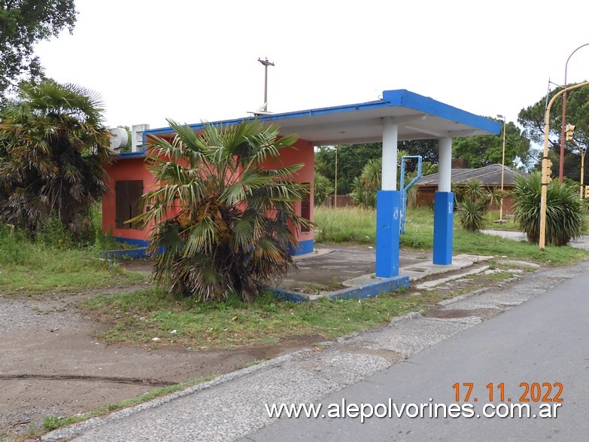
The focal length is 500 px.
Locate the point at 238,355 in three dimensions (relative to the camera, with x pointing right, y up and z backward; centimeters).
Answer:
(-67, -160, -600)

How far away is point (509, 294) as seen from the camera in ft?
33.1

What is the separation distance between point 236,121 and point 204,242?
14.5 feet

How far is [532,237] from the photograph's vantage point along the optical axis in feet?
63.5

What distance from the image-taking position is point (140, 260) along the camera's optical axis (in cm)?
1353

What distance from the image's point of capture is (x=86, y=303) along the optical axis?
27.1ft

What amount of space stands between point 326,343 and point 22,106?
1079cm

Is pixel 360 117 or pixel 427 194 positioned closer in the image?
pixel 360 117

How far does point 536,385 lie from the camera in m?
4.92

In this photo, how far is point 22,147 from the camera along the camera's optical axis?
40.9 ft

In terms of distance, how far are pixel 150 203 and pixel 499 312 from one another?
6.16 m

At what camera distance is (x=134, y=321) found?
721 centimetres

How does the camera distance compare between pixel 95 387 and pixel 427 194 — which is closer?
pixel 95 387

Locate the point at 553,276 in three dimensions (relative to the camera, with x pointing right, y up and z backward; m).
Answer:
(6.52, -1.40, -12.68)

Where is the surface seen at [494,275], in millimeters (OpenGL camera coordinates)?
(4867, -1336, -12242)

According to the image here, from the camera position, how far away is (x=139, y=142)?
53.8 ft

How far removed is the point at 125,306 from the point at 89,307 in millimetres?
628

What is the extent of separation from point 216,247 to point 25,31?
19934 millimetres

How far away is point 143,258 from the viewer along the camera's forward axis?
13.8m

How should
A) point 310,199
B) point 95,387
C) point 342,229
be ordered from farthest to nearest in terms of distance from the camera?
point 342,229 → point 310,199 → point 95,387

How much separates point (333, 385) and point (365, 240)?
1431cm

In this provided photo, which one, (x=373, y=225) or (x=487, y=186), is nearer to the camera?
(x=373, y=225)

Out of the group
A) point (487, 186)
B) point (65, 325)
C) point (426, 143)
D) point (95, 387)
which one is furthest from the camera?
point (426, 143)
